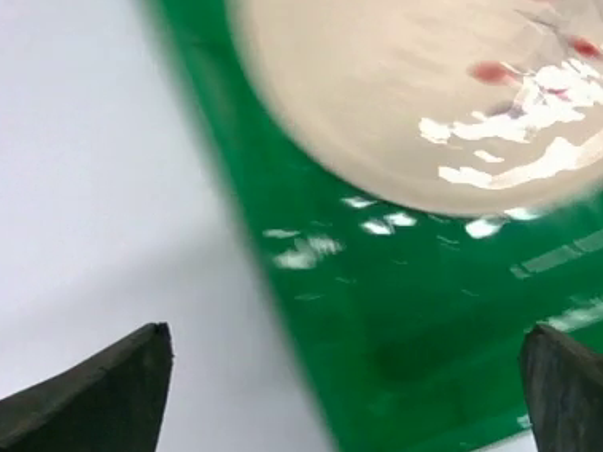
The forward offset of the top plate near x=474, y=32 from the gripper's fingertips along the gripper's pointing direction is 15.9 cm.
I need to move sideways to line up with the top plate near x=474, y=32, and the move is 5.4 cm right.
